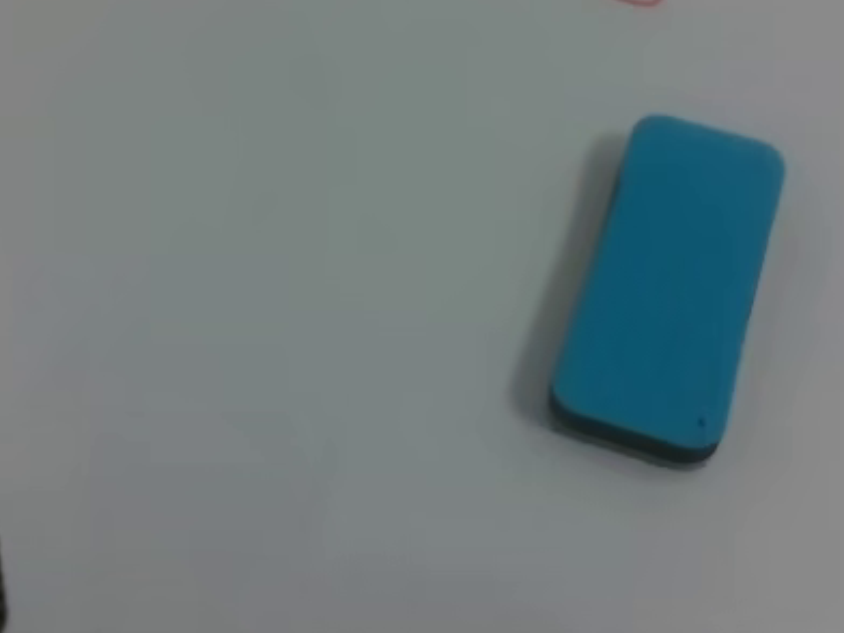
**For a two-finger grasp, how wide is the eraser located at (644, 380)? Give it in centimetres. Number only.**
4.9

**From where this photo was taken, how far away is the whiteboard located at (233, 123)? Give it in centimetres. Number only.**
43.5

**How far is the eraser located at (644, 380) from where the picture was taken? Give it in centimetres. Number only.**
38.4

